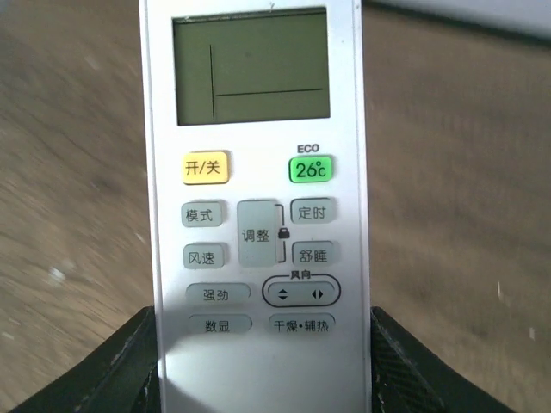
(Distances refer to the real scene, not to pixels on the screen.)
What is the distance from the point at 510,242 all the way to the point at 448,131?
10.1 centimetres

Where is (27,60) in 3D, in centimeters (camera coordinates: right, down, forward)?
(-30.7, -18.2, 41.5)

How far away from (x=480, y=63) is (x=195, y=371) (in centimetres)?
34.0

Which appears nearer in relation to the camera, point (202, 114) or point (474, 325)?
point (202, 114)

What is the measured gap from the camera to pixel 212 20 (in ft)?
0.278

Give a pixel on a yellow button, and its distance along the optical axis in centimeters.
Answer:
(205, 169), 8.5 centimeters

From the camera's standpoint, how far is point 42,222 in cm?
32.9

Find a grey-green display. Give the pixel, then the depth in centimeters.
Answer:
(252, 67), 8.4 centimeters

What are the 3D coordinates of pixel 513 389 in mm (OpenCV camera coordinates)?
(155, 118, 215)

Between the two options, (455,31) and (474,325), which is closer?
(474,325)

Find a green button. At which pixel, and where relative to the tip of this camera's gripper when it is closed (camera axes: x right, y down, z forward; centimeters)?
(310, 169), offset (0.7, -4.4, -1.2)

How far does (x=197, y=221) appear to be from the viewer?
0.280 feet

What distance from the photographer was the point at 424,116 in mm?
290

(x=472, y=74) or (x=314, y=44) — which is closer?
(x=314, y=44)

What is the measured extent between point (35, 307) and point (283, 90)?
328 millimetres

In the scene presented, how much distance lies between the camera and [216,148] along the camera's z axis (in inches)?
3.35

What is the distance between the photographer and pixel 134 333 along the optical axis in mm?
79

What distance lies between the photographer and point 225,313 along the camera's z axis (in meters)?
0.085

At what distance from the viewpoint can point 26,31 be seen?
0.435m

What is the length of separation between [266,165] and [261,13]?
0.126ft
